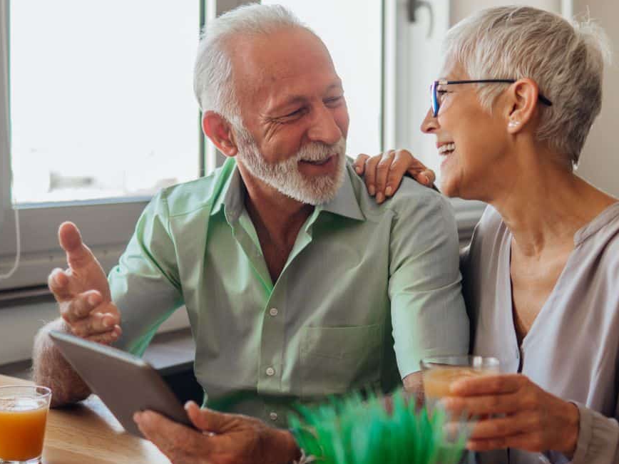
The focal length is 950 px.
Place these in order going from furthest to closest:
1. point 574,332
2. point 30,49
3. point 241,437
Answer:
point 30,49 → point 574,332 → point 241,437

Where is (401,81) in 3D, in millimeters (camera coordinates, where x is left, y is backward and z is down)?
(-393, -4048, -641)

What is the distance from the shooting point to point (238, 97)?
1968mm

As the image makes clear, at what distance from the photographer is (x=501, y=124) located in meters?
1.69

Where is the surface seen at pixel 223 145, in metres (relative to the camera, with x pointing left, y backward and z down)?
(0.19, -2.04, -0.19)

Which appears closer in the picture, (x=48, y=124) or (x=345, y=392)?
(x=345, y=392)

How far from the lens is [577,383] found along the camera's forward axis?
5.20ft

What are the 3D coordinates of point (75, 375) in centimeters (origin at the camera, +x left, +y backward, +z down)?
(41, -166, 25)

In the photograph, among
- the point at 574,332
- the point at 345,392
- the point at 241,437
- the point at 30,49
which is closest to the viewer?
the point at 241,437

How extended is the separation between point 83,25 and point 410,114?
1.76 metres

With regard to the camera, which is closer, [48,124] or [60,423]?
[60,423]

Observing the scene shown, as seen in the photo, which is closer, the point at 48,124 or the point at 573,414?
the point at 573,414

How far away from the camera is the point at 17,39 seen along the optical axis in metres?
2.42

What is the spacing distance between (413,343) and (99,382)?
63 cm

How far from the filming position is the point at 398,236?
6.07ft

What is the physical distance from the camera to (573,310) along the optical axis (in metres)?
1.58

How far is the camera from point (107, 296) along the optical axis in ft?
5.61

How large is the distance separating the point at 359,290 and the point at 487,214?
317 mm

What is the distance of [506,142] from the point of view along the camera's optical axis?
1695 mm

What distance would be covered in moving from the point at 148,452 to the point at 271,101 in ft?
2.62

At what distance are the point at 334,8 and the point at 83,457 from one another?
268 centimetres

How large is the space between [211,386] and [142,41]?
131 cm

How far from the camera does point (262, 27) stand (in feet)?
6.37
